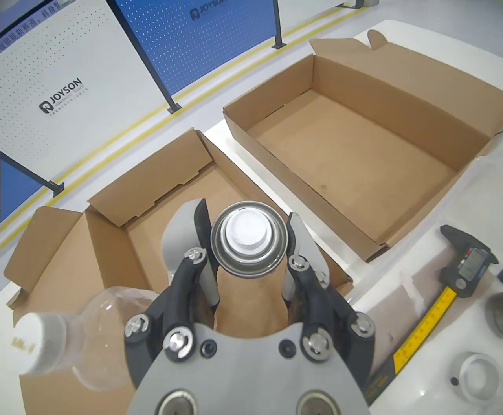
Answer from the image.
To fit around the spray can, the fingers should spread 46 mm.
